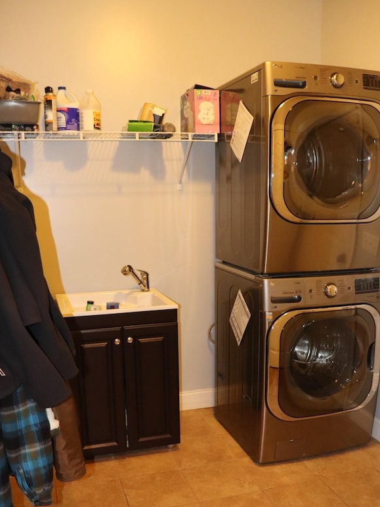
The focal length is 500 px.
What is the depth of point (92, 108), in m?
2.402
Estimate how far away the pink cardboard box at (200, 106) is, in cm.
252.3
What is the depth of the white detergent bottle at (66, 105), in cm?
235.4
